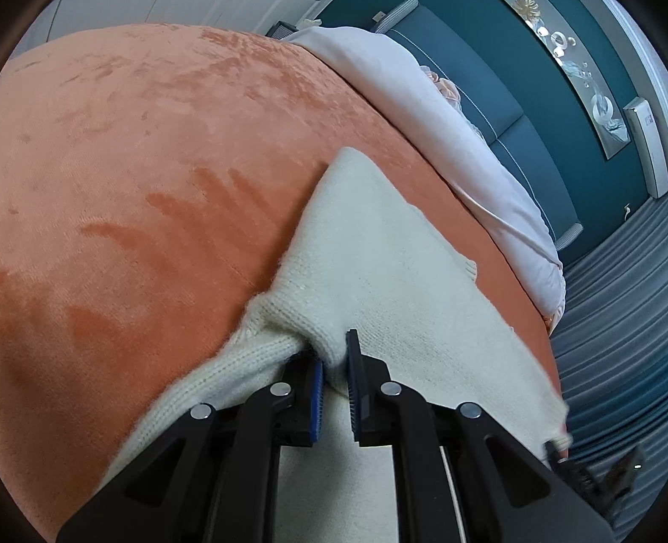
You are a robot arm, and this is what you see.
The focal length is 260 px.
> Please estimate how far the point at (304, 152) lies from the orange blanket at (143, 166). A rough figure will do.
Approximately 13 cm.
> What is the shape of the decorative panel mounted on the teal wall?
Long and rectangular
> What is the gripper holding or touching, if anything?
A cream knitted garment
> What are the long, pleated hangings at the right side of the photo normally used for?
Covering a window
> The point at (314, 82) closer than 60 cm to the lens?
Yep.
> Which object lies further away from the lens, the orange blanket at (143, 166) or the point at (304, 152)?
The point at (304, 152).
